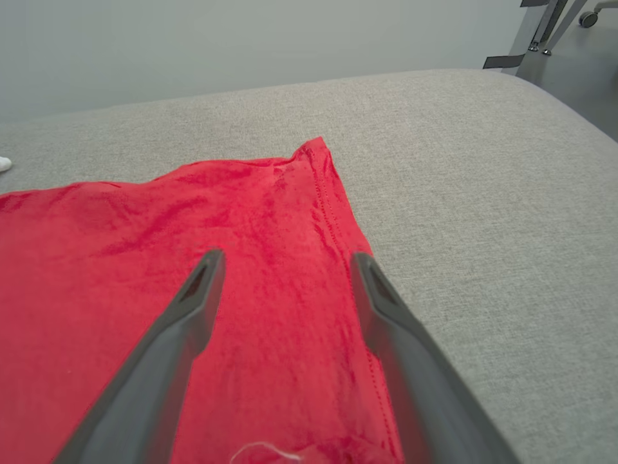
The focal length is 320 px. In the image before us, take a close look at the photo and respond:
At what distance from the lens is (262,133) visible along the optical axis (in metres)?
0.255

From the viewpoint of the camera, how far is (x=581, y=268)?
0.609 feet

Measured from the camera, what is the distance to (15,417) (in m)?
0.118

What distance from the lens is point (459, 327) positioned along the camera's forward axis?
16.0 centimetres

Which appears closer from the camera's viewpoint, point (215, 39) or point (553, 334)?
point (553, 334)

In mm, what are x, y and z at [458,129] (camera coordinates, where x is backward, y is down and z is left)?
(-266, -83, -119)

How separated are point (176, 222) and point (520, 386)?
191mm

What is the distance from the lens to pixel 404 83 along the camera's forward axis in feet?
1.052

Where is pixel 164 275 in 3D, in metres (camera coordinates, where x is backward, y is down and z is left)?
(-0.163, 0.023, 0.078)

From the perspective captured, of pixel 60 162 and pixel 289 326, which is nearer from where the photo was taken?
pixel 289 326

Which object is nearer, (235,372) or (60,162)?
(235,372)

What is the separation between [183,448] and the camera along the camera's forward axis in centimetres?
11.9

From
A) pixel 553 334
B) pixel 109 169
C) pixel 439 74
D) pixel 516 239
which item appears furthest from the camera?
pixel 439 74

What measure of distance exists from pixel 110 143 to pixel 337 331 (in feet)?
0.763

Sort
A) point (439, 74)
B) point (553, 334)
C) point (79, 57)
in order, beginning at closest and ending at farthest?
1. point (553, 334)
2. point (439, 74)
3. point (79, 57)

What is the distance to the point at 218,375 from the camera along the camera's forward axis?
0.446 ft

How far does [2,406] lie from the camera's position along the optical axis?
0.120 m

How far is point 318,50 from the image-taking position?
1.498 feet

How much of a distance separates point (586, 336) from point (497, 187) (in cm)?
10.2

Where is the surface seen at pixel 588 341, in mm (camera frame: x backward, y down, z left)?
(-160, 52, -133)

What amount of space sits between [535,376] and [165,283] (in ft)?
0.595

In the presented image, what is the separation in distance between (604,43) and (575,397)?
1.846 m

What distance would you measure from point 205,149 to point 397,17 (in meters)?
0.364
